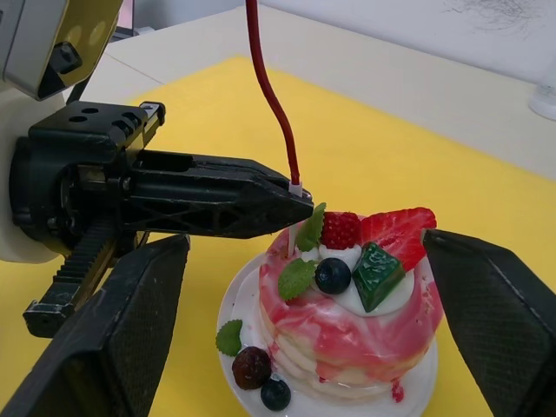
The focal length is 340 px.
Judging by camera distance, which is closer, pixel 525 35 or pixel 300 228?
pixel 300 228

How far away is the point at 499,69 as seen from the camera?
547 mm

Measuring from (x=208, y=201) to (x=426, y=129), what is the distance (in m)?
0.361

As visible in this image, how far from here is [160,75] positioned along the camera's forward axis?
0.494 meters

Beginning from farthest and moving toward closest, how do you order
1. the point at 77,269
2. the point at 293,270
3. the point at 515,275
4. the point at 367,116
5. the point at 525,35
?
1. the point at 525,35
2. the point at 367,116
3. the point at 293,270
4. the point at 77,269
5. the point at 515,275

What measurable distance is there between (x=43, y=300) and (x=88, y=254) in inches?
0.76

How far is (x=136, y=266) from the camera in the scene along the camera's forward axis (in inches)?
2.82

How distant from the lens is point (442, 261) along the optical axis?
92mm

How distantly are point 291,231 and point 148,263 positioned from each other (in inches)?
3.59

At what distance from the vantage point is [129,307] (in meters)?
0.062

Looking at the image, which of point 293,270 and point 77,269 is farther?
point 293,270

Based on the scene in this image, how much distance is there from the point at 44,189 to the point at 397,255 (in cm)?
13.2

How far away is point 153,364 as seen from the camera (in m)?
0.073

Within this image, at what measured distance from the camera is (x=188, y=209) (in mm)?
125

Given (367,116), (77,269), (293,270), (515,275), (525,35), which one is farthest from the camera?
(525,35)

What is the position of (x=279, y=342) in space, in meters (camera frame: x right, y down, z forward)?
(0.001, 0.060, 0.150)

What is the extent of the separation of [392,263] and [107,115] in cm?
12.2

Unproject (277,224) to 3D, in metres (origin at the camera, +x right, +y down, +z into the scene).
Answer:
(0.000, 0.007, 0.142)

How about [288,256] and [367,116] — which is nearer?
[288,256]

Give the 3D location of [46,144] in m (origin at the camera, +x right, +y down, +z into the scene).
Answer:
(-0.076, -0.021, 0.111)

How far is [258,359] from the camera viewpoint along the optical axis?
16.6cm

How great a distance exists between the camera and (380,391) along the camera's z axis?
5.91 inches

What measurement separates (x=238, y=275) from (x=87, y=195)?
0.360 ft
